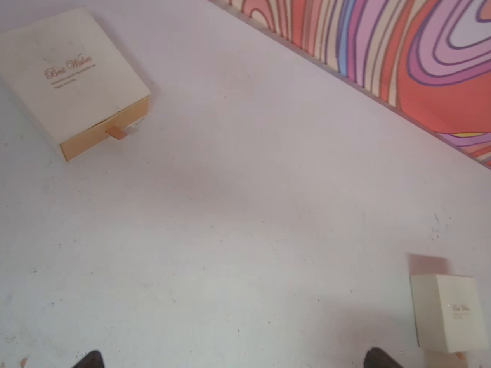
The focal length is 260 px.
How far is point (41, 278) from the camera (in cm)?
20.4
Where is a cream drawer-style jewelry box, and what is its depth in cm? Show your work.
Position in the image: (70, 78)
Opposite edges: (24, 110), (111, 42)
Apparent size = √((111 − 24)² + (110 − 42)²) = 110 px
Actual size ≈ 9.1 cm
Depth = focal length × actual size ÷ apparent size = 260 × 9.1 ÷ 110 = 21.5 cm
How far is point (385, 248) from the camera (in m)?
0.363
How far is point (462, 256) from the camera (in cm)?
43.1
